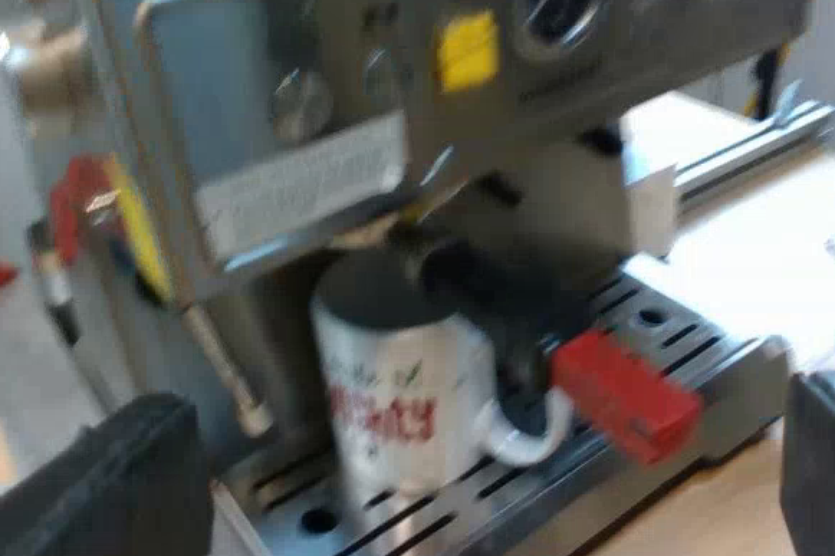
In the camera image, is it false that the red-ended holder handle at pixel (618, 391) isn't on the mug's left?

No.

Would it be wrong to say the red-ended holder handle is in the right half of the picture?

No.

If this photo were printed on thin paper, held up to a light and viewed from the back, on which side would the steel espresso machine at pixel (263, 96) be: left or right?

Right.

